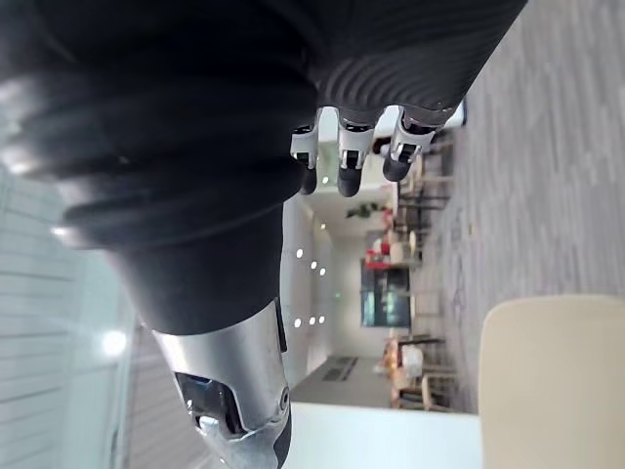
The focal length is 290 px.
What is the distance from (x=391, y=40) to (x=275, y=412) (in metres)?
0.100

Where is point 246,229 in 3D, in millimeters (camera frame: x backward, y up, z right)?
(-63, 4, -12)

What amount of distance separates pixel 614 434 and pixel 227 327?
0.530 metres

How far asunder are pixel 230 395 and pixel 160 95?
0.069 metres

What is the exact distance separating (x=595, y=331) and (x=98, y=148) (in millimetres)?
533

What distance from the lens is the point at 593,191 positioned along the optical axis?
3.851 feet

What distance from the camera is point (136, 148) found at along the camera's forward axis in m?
0.049

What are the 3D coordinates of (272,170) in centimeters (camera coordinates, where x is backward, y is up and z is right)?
(-6.1, 1.6, -0.7)

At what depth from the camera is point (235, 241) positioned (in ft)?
0.205

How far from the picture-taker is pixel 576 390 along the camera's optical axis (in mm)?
380

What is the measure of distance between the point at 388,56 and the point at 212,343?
0.082m

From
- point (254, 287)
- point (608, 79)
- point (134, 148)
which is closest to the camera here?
point (134, 148)

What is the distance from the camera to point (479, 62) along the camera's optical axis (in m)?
0.082

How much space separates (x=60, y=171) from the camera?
5.1 centimetres

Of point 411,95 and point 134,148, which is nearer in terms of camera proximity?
point 134,148

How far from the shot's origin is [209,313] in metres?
0.067

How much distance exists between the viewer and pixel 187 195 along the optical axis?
0.053 meters

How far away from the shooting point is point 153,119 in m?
0.047

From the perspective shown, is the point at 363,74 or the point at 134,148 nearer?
the point at 134,148

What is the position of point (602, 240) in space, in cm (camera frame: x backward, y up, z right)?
(-114.1, 2.2, 115.1)

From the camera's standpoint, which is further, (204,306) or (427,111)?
(427,111)

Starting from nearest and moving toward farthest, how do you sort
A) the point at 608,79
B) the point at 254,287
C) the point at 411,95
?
1. the point at 254,287
2. the point at 411,95
3. the point at 608,79
